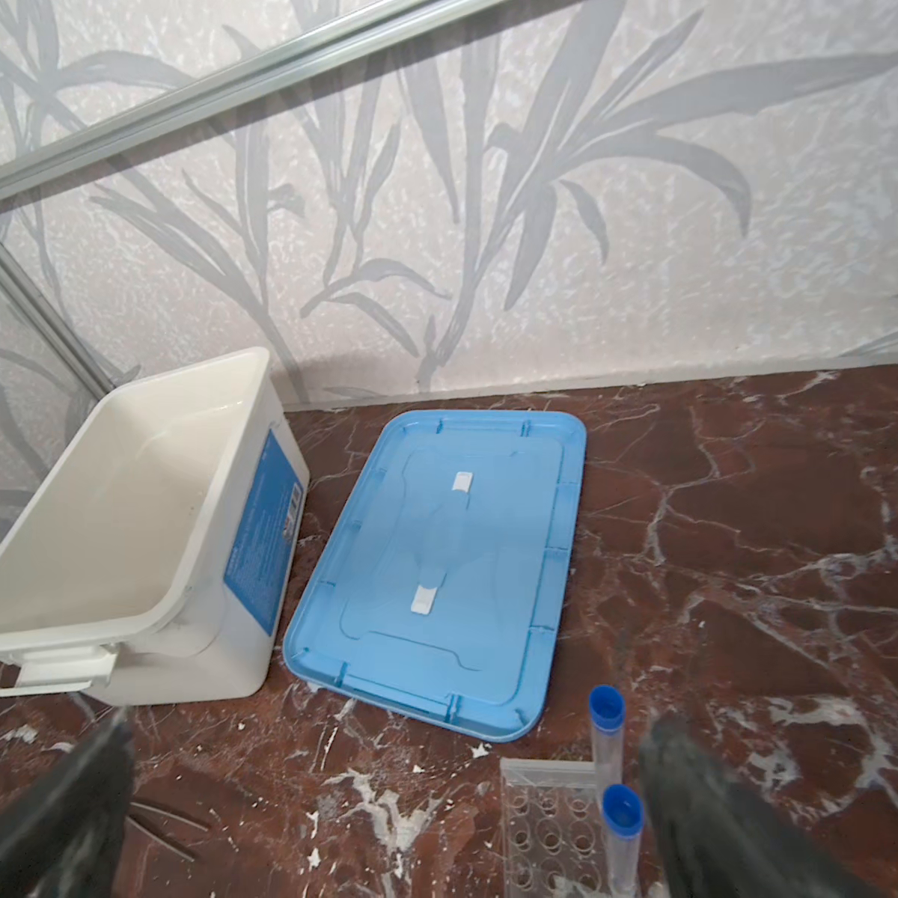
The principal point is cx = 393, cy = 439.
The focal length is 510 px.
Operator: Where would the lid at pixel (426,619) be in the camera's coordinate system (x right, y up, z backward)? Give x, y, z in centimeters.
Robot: 4.3, -14.5, -46.8
